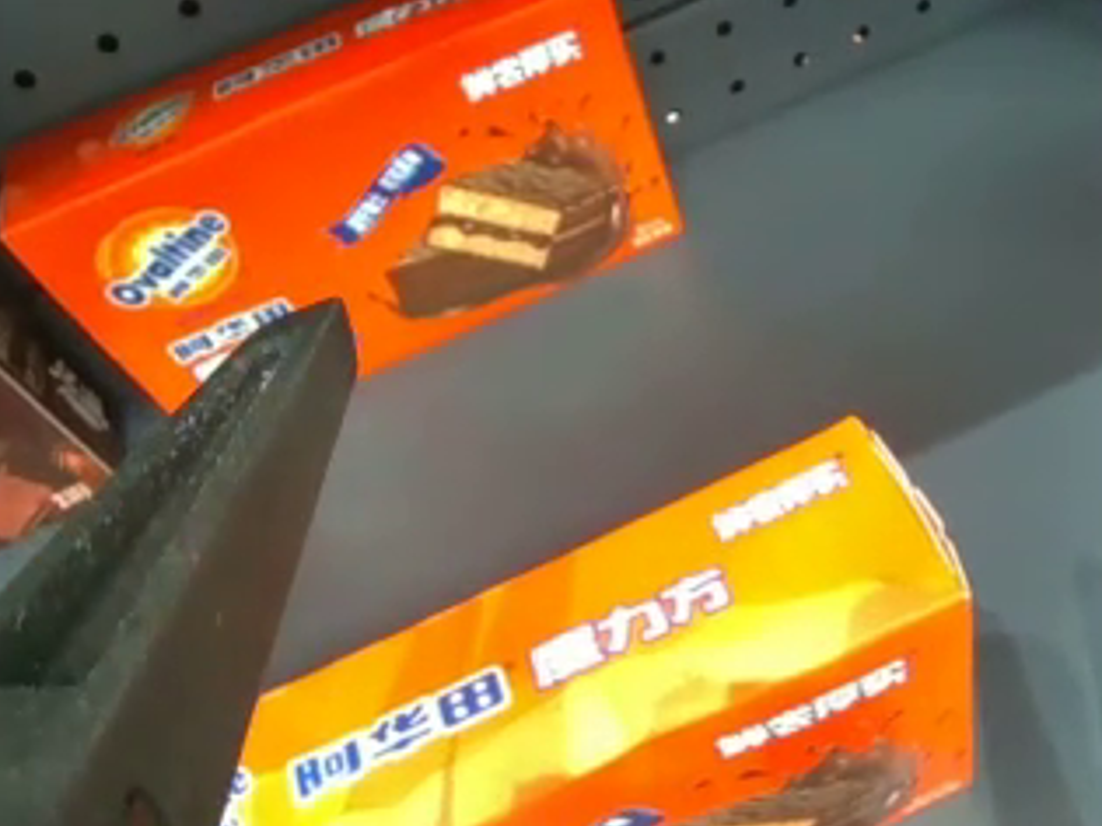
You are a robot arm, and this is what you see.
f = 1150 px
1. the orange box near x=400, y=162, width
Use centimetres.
Roughly 10.6 centimetres
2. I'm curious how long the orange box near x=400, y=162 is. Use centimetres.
Roughly 17.4 centimetres
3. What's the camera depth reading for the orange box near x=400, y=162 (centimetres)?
Roughly 33.2 centimetres
